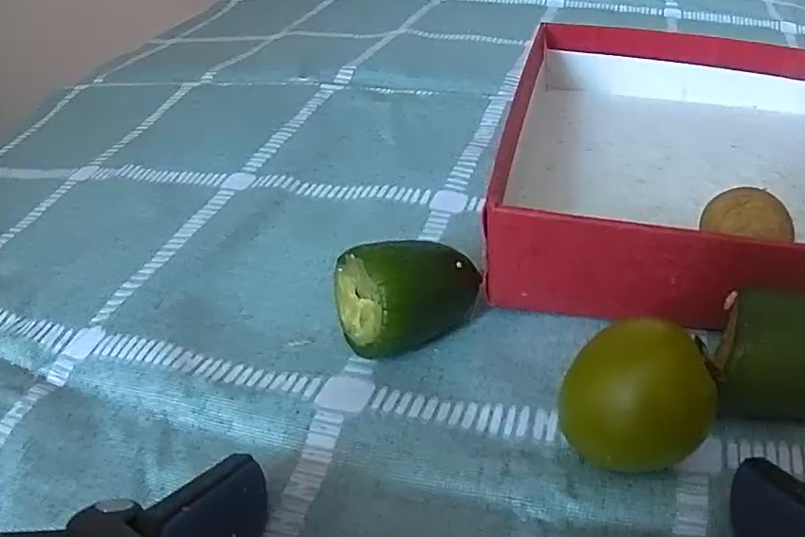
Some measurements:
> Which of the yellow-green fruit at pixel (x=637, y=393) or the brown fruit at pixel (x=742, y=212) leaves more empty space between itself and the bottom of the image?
The brown fruit.
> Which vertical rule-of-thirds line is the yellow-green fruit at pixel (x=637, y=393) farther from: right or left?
Left.
